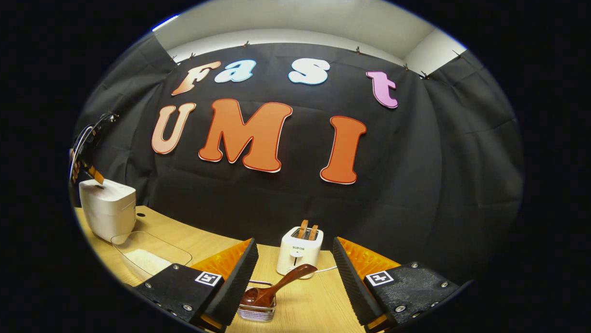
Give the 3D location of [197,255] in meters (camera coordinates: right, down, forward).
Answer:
(-0.335, 0.340, 0.362)

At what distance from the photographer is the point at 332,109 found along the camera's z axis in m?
0.613

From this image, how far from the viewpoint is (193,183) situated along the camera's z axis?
1.841 ft

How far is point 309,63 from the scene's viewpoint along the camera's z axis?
0.674 metres

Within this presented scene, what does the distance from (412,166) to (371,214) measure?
0.325 metres

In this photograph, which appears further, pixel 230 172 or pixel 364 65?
pixel 364 65

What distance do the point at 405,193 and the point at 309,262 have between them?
1.712ft

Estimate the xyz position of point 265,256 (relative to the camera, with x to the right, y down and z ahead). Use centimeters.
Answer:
(-11.6, 39.5, 49.4)

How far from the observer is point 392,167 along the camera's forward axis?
1.992 feet

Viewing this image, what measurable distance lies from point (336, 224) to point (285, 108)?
0.598 metres

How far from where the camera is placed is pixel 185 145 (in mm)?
559

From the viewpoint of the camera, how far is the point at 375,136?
24.46 inches

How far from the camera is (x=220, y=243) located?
0.512 meters

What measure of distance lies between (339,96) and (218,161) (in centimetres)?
63.0

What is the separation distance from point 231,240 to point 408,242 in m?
0.803

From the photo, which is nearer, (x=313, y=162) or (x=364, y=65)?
(x=313, y=162)

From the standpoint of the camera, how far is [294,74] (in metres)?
0.641

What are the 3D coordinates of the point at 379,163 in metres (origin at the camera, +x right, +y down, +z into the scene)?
(0.372, -0.016, 0.614)

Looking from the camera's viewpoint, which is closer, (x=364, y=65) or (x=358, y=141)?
(x=358, y=141)

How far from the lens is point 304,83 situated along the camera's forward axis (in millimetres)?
629

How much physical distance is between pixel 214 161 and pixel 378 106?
824mm
